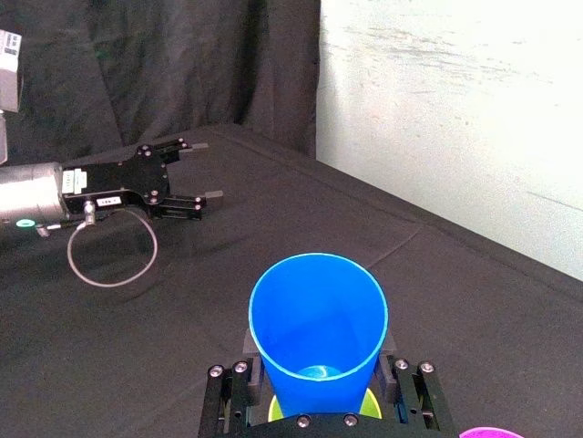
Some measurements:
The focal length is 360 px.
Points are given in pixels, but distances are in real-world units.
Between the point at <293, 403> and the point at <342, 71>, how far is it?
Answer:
about 878 mm
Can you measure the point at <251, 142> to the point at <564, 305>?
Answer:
about 599 mm
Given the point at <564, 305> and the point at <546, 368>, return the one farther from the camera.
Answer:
the point at <564, 305>
